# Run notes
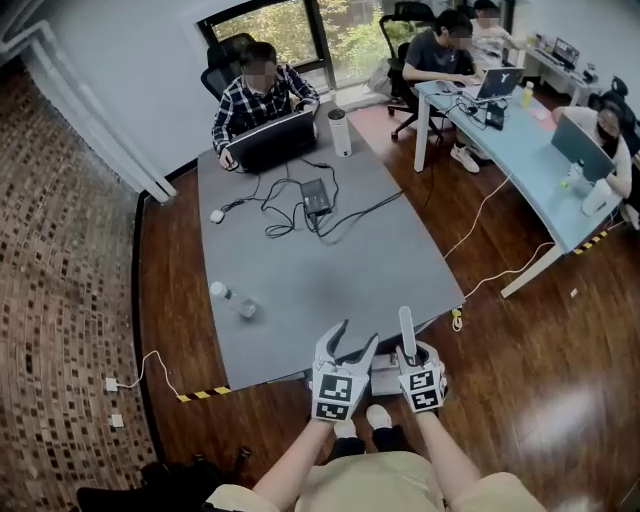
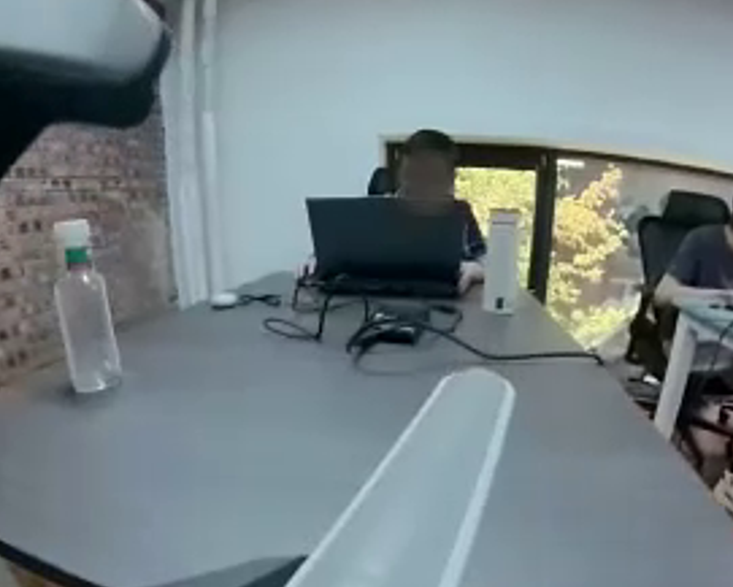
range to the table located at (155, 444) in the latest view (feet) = 1
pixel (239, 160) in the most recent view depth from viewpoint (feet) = 8
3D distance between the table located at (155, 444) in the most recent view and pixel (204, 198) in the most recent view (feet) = 7
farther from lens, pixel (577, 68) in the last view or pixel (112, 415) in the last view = pixel (577, 68) in the last view
